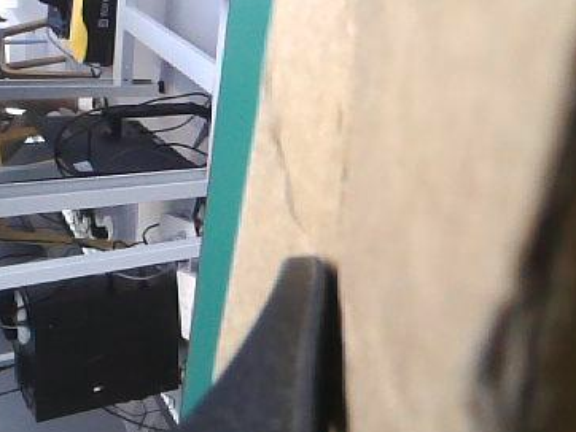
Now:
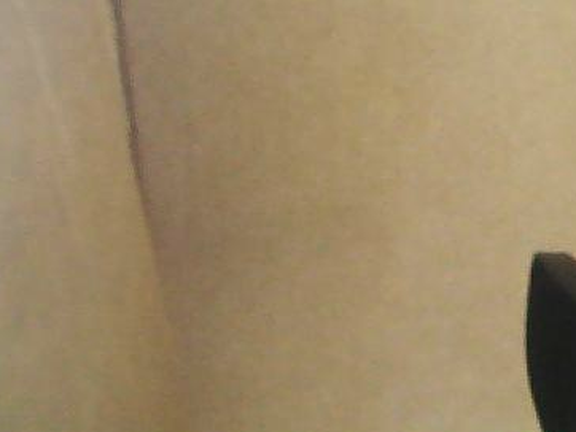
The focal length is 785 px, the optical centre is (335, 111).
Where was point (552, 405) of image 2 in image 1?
on the gripper
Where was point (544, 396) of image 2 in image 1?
on the gripper
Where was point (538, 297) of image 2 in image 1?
on the gripper
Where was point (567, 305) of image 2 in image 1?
on the gripper
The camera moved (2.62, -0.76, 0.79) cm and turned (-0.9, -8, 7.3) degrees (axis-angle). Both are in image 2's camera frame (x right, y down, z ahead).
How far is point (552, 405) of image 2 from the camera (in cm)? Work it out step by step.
Match in image 1: it moves with the camera, so can't triangulate
Depth ≈ 10.9 cm
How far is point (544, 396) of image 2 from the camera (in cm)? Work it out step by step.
Match in image 1: it moves with the camera, so can't triangulate
Depth ≈ 11.2 cm
